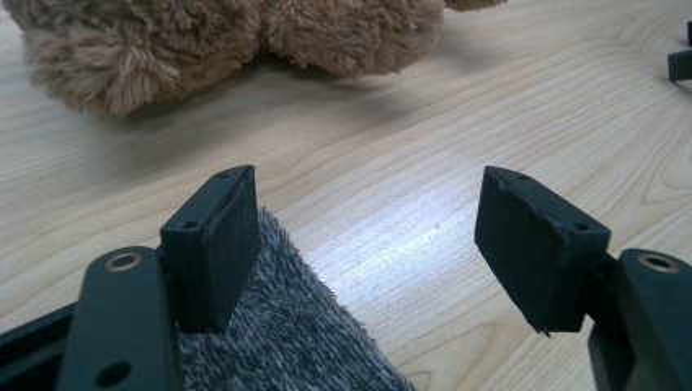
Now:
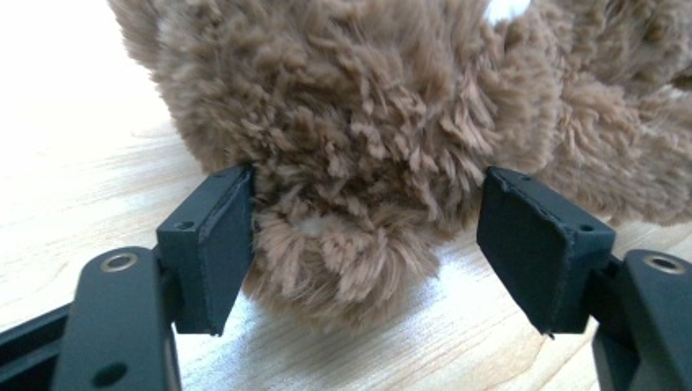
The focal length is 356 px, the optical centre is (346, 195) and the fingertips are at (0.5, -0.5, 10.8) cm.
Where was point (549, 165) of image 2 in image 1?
[288, 32]
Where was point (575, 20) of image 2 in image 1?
out of view
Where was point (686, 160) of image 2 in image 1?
[364, 14]
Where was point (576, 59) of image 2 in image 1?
out of view
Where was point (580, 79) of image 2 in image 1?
out of view
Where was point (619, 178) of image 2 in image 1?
[331, 34]
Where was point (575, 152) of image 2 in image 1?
[297, 18]
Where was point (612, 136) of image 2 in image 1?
[316, 3]
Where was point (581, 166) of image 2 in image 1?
[306, 29]
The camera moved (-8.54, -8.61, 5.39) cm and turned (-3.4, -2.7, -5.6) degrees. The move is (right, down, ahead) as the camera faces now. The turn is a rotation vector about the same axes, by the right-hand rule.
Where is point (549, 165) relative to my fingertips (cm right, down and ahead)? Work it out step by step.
In image 1: (288, 32)
Lens distortion: small
Corrected for the turn = (288, 32) rotated by (3.4, 2.7, 5.6) degrees = (321, 2)
Disparity in x = 321 - 549 = -228 px
Pixels from centre = 321 - 346 = -25 px
Depth = (focal length * move right - pixels from centre * move ahead) / disparity = (356 * (-8.54) - (-25) * 5.39) / (-228) = (-3040.24 - (-134.75)) / (-228) = -2905.49 / (-228) = 12.7 cm
Right of the camera = (x - centre x) * depth / focal length = (549 - 346) * 12.7 / 356 = 7.2 cm
Down from the camera = (y - centre y) * depth / focal length = (165 - 195) * 12.7 / 356 = -1.1 cm
From the fingertips = (right, down, depth) - fingertips = (7.2, -1.1, 12.7) - (0.5, -0.5, 10.8) = (6.7, -0.6, 1.9) cm
Between the fingers? no
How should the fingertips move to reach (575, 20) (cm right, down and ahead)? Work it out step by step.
In image 1: out of view, so can't triangulate
Depth: about 12.3 cm
Right of the camera: about 8.0 cm
Down from the camera: about -6.2 cm
From the fingertips = (right, down, depth) - fingertips = (8.0, -6.2, 12.3) - (0.5, -0.5, 10.8) = (7.5, -5.7, 1.5) cm
Between the fingers? no
